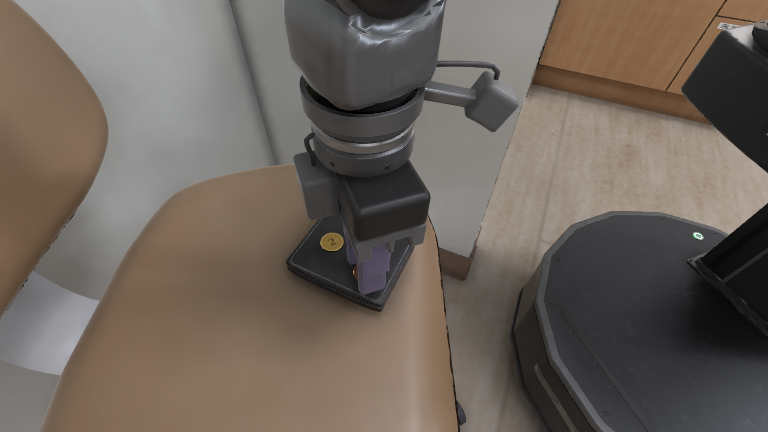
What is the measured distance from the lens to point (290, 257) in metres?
0.387

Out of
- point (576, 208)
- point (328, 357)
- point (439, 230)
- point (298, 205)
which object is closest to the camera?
point (328, 357)

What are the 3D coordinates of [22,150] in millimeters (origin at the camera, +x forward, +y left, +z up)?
(327, 316, 57)

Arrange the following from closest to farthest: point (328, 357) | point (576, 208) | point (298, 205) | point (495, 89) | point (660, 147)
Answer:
1. point (495, 89)
2. point (328, 357)
3. point (298, 205)
4. point (576, 208)
5. point (660, 147)

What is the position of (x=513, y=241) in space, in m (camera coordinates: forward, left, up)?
(1.126, -0.390, -0.077)

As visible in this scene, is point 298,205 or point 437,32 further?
point 298,205

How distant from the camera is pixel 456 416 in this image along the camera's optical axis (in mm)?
353

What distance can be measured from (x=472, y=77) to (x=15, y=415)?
89.4 cm

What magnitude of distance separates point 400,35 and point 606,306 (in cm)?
74.3

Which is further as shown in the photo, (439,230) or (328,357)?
(439,230)

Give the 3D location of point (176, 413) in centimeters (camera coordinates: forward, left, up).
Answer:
(31.0, 17.2, -16.4)

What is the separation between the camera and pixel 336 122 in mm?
190

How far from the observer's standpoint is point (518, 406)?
0.836 meters

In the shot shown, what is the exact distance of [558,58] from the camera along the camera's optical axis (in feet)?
4.949

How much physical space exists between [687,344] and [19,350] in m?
0.975

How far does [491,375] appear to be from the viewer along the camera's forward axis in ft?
2.880

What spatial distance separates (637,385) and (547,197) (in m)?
0.714

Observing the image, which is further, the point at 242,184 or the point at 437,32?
the point at 242,184

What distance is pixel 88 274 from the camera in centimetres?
61.5

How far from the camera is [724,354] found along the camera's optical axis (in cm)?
66.5

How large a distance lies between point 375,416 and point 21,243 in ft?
1.106

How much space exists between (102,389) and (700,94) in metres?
0.710

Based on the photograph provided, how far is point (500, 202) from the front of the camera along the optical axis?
122.6 cm
